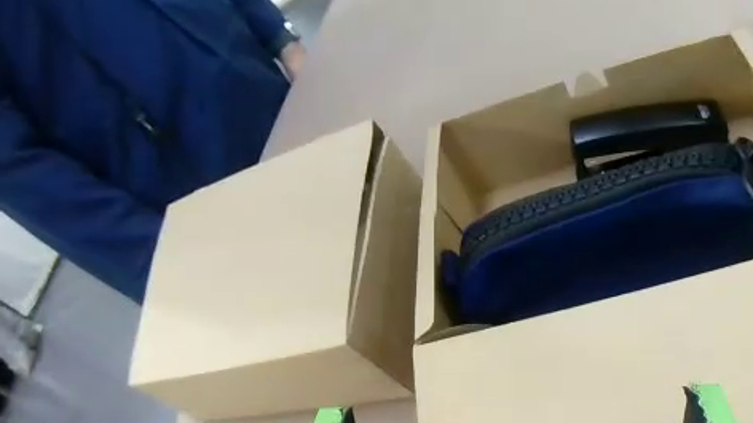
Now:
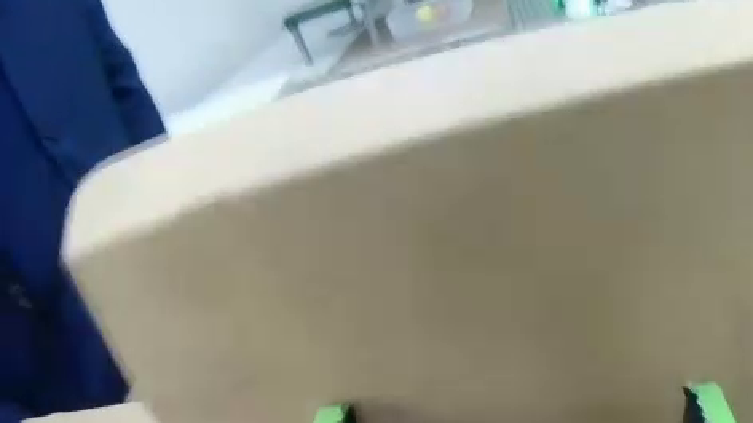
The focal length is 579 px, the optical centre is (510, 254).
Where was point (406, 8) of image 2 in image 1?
out of view
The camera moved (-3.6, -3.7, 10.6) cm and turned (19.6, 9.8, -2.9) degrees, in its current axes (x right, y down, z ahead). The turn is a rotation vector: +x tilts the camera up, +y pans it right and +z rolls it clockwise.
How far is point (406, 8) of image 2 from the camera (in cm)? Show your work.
Same point in image 1: out of view, so can't triangulate
Depth by eye ≈ 196.8 cm
